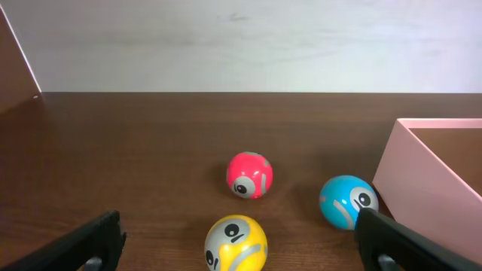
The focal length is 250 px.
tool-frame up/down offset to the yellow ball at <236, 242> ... 9.6 cm down
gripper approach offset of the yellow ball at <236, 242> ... 7.3 cm
